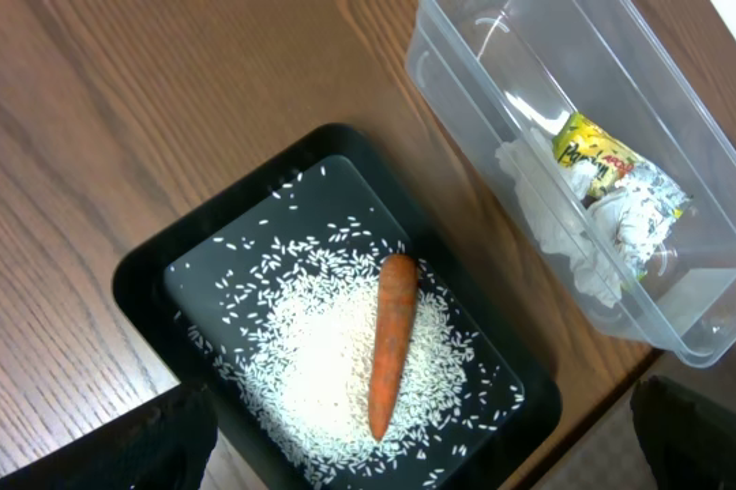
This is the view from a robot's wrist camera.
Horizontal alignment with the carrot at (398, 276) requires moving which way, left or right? left
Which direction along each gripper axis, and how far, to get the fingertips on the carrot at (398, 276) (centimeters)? 1.6 cm to the left; 8.5 cm down; 20.1 cm forward
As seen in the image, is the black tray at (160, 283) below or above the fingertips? above
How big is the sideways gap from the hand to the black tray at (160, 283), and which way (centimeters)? 17.8 cm to the left
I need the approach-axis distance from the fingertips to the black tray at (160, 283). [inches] 7.3 in
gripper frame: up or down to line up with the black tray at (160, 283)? down
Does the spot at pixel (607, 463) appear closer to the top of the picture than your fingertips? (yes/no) no
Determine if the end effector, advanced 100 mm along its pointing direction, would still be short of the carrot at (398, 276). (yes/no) yes
